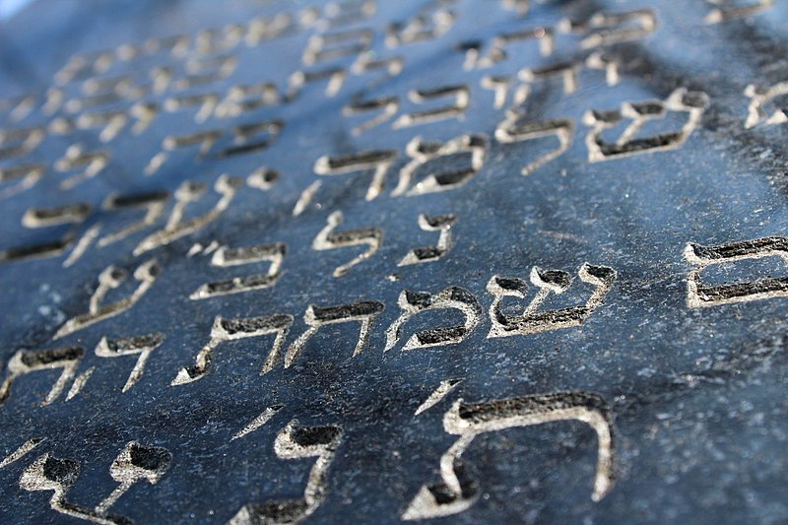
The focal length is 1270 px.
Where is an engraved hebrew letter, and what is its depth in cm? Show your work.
Location: (502, 420)
Edges: (402, 516), (609, 408)
Apparent span = sqrt((609 - 402)^2 + (516 - 408)^2) = 233 px
Real span ≈ 3.7 cm
Depth = focal length * real span / apparent span = 1270 * 3.7 / 233 = 20.2 cm
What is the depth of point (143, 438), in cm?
22.3
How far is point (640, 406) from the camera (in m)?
0.199
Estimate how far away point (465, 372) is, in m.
0.216
